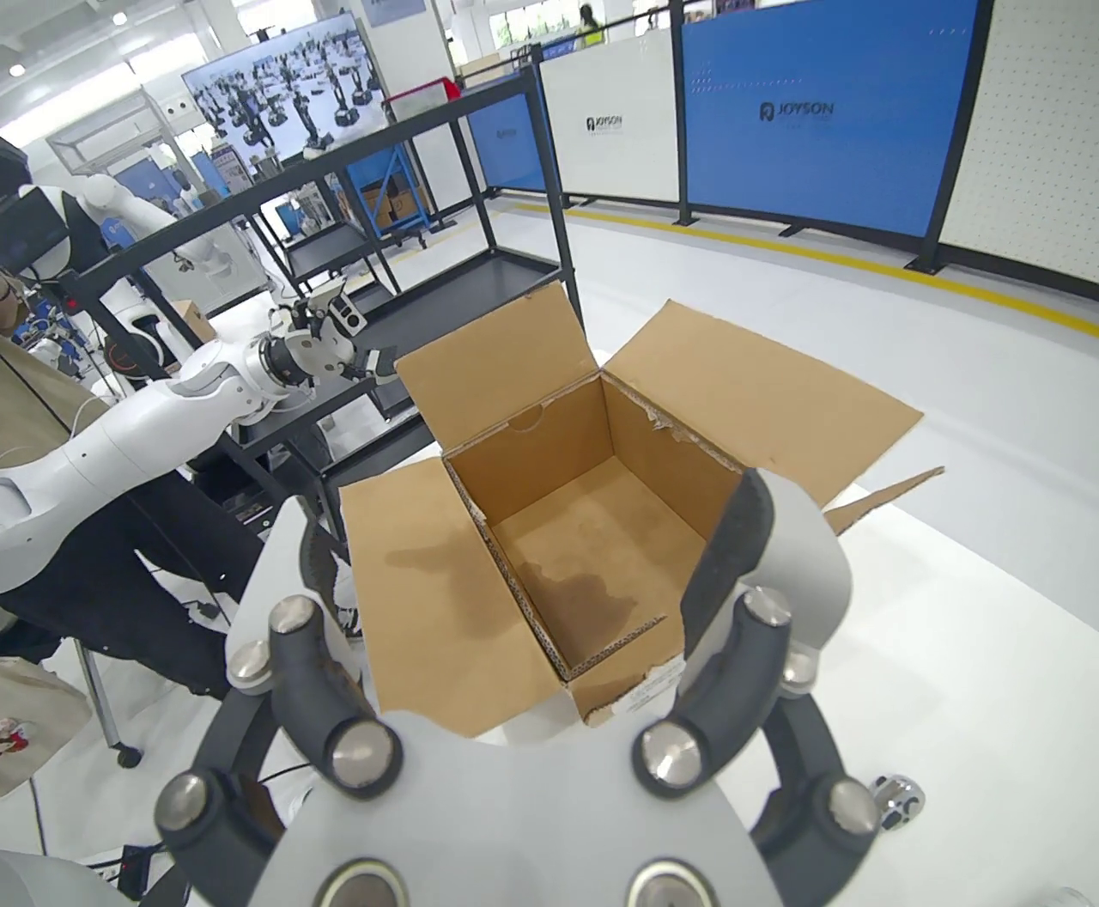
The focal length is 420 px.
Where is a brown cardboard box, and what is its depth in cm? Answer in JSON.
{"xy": [528, 562], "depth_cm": 53.5}
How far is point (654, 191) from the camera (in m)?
2.65
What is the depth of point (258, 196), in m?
0.58
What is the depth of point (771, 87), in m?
1.81
